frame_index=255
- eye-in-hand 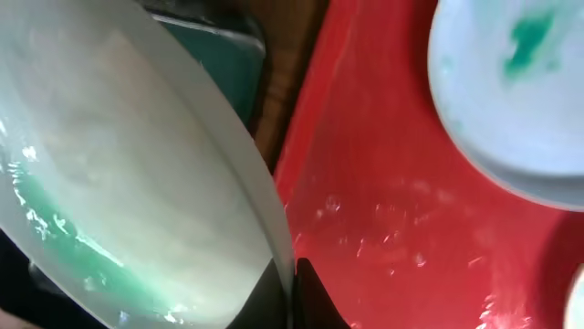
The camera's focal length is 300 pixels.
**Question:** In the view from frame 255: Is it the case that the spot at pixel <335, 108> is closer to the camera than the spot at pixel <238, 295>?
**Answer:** Nope

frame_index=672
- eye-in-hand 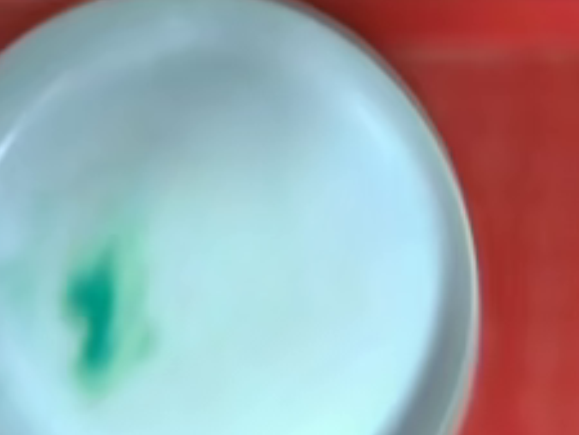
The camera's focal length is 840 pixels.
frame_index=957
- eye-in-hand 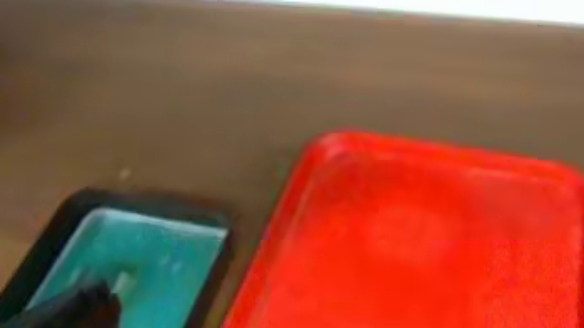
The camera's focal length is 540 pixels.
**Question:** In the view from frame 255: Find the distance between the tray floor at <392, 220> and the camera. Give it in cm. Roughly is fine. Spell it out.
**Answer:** Twenty-one centimetres

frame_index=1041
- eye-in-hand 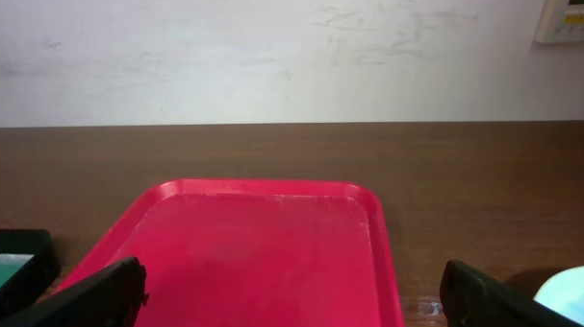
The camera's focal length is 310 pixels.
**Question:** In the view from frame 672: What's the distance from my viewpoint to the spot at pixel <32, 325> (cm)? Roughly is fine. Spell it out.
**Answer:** Twenty-nine centimetres

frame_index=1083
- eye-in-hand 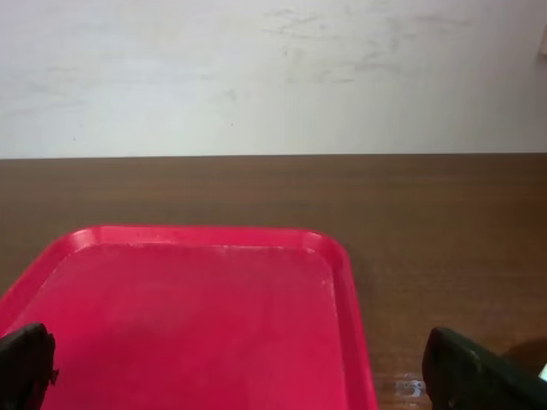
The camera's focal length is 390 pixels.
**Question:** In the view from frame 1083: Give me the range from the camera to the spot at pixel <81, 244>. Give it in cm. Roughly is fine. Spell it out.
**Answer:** Forty-one centimetres

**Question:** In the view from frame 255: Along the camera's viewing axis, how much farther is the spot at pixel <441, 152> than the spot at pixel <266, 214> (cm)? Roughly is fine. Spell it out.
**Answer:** Twelve centimetres

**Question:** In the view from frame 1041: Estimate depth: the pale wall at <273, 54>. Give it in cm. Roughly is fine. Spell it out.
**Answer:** Fifty-seven centimetres

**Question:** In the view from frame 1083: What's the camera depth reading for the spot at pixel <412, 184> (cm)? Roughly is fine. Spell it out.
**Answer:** Fifty-four centimetres

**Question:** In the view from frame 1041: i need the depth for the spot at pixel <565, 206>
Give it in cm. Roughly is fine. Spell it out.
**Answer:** Thirty-seven centimetres

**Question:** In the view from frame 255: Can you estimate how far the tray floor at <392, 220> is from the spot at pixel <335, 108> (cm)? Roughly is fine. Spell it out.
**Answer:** Nine centimetres

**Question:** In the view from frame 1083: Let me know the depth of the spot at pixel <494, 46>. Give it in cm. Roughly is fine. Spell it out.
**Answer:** Fifty-five centimetres

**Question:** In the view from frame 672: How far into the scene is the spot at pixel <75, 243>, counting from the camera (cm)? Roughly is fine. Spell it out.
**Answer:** Twenty-nine centimetres

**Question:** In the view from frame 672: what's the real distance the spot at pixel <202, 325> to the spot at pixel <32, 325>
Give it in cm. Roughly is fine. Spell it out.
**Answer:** Six centimetres

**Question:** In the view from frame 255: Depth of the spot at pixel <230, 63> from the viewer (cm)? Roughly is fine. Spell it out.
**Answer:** Twenty-two centimetres

